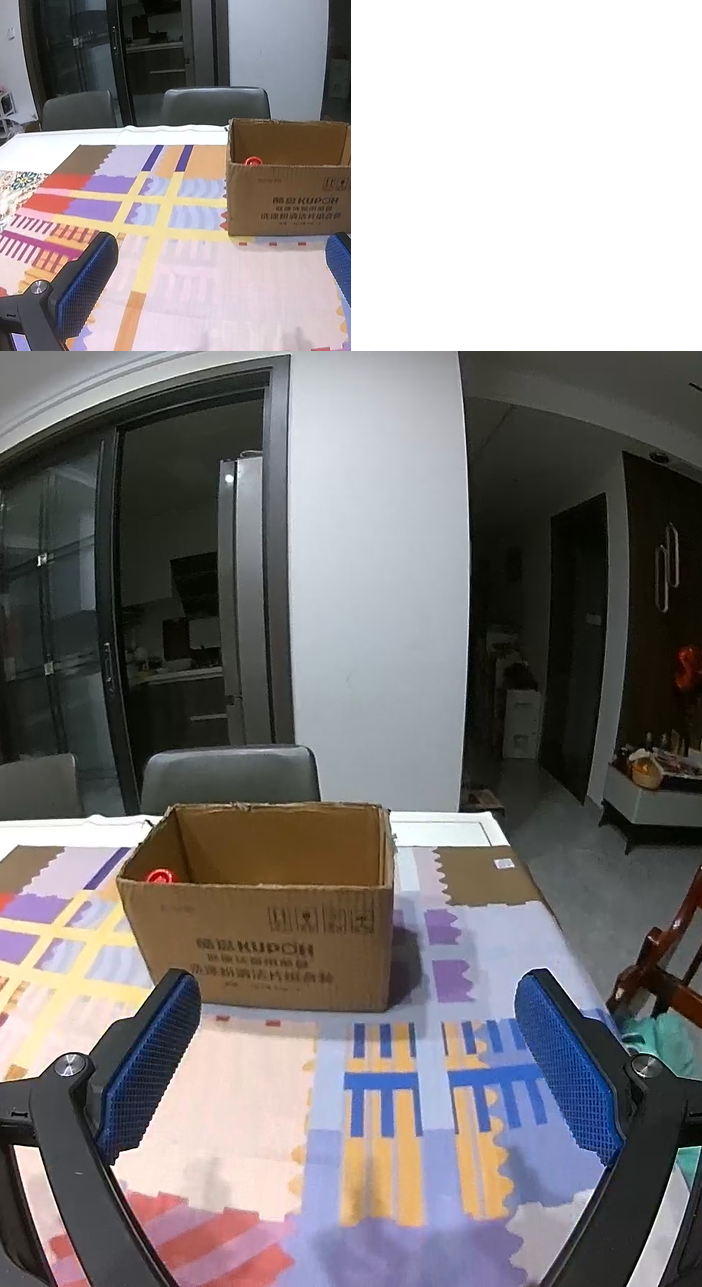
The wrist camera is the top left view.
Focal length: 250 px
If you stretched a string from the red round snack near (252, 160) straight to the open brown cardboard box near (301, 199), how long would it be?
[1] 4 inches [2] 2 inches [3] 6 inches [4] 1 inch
1
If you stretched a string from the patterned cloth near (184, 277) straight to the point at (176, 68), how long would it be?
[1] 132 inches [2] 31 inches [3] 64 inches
1
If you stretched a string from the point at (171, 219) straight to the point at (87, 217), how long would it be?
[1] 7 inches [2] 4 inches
1
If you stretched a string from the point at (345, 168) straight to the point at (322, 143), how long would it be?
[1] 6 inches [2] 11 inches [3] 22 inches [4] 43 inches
1
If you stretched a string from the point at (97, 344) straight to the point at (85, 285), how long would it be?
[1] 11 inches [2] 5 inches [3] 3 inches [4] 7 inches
1
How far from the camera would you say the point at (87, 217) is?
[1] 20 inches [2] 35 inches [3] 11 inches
1
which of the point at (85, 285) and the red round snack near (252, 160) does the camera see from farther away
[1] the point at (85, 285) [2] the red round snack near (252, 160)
2
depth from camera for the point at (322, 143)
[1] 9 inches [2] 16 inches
2
